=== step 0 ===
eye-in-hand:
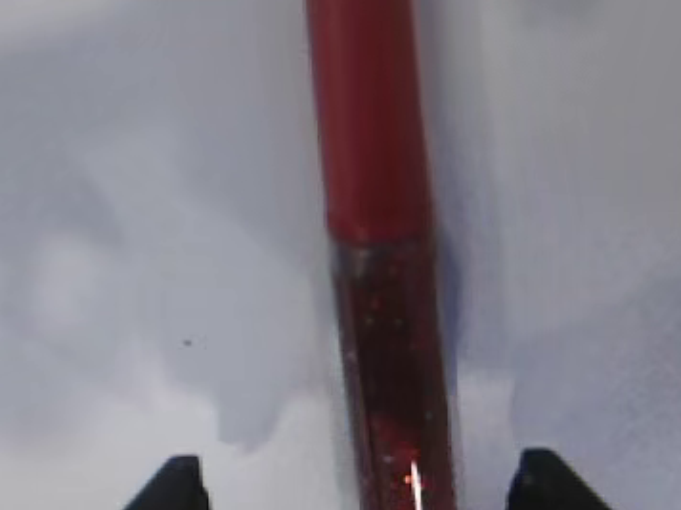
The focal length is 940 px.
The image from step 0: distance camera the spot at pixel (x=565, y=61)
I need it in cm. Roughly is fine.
It's roughly 12 cm from the lens.
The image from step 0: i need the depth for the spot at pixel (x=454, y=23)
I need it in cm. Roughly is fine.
Its depth is about 12 cm.
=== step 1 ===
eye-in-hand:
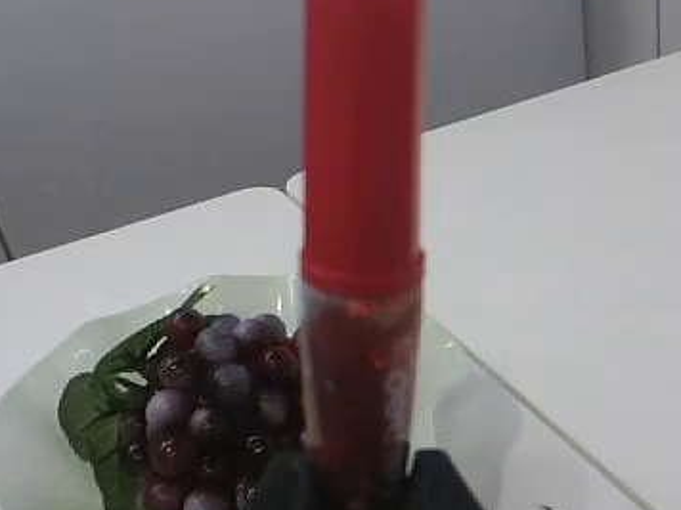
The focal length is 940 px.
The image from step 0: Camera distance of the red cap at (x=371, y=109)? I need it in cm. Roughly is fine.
The red cap at (x=371, y=109) sits about 11 cm away.
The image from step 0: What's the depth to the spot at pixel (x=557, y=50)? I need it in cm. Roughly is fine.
Roughly 12 cm.
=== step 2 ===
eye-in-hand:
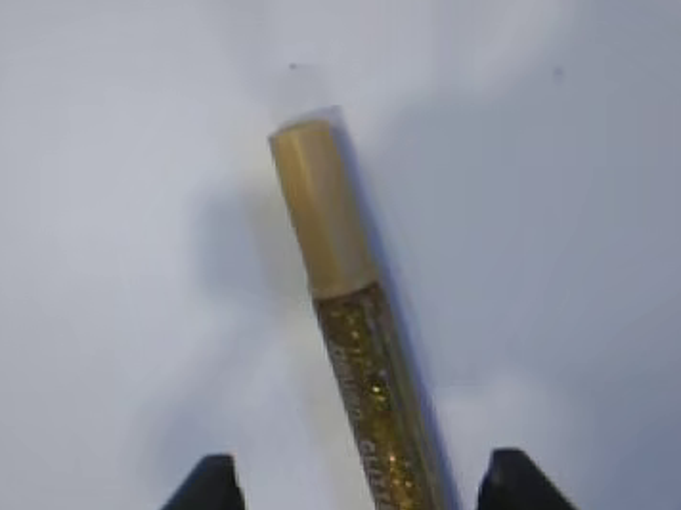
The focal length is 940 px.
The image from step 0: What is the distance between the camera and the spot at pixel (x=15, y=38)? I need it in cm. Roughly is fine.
12 cm from the camera.
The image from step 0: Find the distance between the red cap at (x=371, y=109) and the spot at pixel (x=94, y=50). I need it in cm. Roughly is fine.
Approximately 4 cm.
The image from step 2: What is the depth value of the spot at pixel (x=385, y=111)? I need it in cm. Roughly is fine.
Roughly 18 cm.
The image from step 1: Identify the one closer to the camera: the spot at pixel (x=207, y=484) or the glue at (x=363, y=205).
Going with the glue at (x=363, y=205).
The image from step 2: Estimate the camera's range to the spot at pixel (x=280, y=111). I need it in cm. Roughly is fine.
Somewhere near 18 cm.
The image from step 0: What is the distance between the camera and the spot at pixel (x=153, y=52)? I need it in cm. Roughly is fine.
About 12 cm.
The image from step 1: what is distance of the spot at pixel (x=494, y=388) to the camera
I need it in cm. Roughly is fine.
It's 48 cm away.
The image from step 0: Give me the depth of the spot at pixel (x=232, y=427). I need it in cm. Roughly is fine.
I'd say 14 cm.
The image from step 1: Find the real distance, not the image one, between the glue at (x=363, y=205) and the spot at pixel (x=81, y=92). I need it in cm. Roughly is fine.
They're about 103 cm apart.
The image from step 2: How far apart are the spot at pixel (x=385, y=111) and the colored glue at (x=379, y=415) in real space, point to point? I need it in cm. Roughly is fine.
Estimated: 6 cm.
